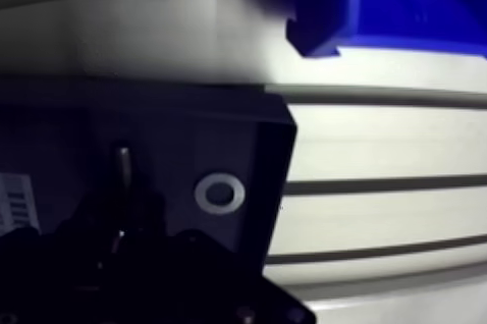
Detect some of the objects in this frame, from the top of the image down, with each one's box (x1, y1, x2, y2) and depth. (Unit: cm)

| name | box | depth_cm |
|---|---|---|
| metal pin | [117, 147, 132, 192] | 16.7 |
| metal washer | [195, 173, 246, 215] | 17.9 |

